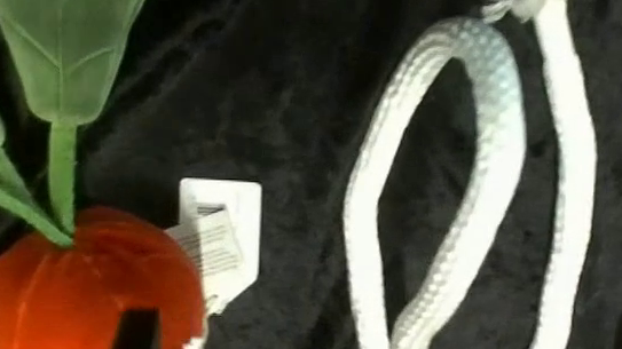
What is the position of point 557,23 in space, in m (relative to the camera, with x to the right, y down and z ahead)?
(0.092, -0.057, 0.333)

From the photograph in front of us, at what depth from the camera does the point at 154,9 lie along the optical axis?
0.31 m

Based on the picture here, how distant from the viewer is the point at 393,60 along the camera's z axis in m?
0.33

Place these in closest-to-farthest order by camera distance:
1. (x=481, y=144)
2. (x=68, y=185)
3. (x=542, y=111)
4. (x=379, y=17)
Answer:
1. (x=481, y=144)
2. (x=68, y=185)
3. (x=379, y=17)
4. (x=542, y=111)

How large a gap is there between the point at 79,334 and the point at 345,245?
0.403 feet

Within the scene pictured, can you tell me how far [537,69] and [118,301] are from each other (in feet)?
0.61

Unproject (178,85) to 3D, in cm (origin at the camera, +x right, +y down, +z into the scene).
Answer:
(-5.1, -3.4, 31.7)

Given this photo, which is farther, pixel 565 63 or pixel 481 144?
pixel 565 63

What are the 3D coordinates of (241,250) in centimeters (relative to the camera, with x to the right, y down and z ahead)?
(-2.9, 3.1, 34.5)

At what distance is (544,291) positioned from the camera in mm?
380

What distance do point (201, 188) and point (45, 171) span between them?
0.202ft

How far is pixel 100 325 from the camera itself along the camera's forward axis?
0.909ft

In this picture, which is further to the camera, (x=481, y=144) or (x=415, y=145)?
(x=415, y=145)

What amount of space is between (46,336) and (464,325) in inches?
7.47

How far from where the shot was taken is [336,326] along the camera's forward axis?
1.208 feet

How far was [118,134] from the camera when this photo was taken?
0.32 meters

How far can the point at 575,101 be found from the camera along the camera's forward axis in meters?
0.35

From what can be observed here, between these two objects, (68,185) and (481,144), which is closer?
(481,144)

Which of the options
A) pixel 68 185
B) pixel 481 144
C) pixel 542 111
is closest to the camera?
pixel 481 144

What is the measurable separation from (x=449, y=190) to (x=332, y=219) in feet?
0.16

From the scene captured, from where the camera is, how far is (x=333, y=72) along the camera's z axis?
328 millimetres

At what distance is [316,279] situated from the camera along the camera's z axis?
358 mm

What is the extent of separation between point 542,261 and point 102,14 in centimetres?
21.7
